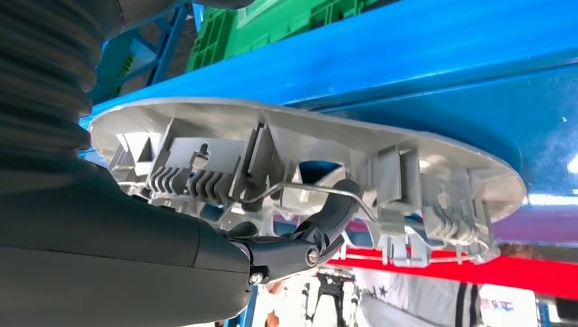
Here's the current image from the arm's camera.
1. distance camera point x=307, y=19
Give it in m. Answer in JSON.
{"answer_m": 0.309}
